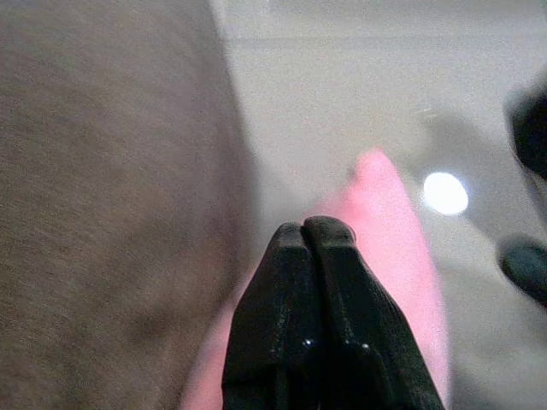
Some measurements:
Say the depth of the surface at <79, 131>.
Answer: The depth is 12.1 cm.
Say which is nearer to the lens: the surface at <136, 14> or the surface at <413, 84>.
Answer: The surface at <136, 14> is the nearer one.
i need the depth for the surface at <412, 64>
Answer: Its depth is about 59.4 cm.
